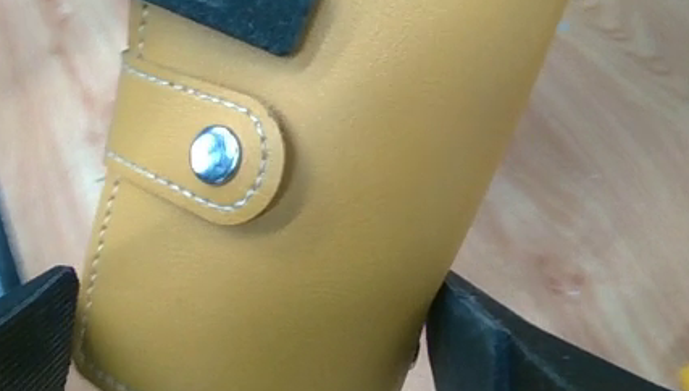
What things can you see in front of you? A tan leather wallet or case with a snap strap, a dark piece on top of it, and a wood-grain surface beneath, with your dark gripper fingers at the edges.
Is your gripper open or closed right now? Open, fingers apart
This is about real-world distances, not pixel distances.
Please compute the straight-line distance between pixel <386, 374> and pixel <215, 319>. Roughly 3.5 cm.
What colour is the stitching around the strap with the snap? White
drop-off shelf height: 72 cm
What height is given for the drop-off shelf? 72 cm
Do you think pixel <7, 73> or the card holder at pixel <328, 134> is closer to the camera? The card holder at pixel <328, 134>.
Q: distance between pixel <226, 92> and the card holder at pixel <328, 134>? Roughly 1.7 cm.
